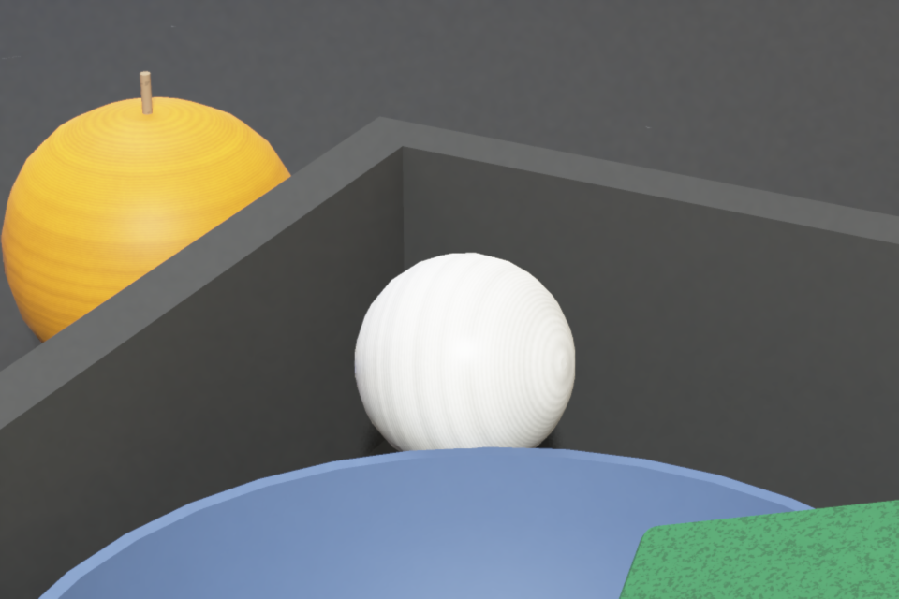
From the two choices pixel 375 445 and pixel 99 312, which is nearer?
pixel 99 312

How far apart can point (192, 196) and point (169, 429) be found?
97 millimetres

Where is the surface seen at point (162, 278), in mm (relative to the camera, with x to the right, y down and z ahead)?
(-58, -4, 478)

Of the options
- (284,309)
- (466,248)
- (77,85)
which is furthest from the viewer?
(77,85)

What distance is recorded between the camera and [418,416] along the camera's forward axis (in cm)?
44.2

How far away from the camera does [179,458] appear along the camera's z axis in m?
0.48

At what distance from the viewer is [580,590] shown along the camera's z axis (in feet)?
1.45

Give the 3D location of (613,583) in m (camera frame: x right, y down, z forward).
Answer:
(0.031, 0.053, 0.441)

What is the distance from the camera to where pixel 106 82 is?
31.07 inches

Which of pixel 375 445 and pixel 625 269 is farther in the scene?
pixel 375 445

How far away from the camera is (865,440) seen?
514mm

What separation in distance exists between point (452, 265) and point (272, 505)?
58 millimetres

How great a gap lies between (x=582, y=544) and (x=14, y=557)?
10.5cm

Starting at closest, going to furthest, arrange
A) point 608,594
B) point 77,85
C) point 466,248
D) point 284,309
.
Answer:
point 608,594, point 284,309, point 466,248, point 77,85

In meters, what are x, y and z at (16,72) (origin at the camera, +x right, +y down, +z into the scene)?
(-0.147, -0.077, 0.798)

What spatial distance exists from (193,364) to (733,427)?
0.13m

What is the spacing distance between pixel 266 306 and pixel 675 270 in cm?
9.1

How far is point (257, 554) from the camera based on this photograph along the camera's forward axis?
0.43 meters

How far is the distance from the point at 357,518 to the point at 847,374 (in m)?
0.13

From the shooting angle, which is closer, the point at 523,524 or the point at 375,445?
the point at 523,524

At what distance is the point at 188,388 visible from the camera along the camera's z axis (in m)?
0.48

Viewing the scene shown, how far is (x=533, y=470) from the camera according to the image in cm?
44.2

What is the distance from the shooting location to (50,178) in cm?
56.4
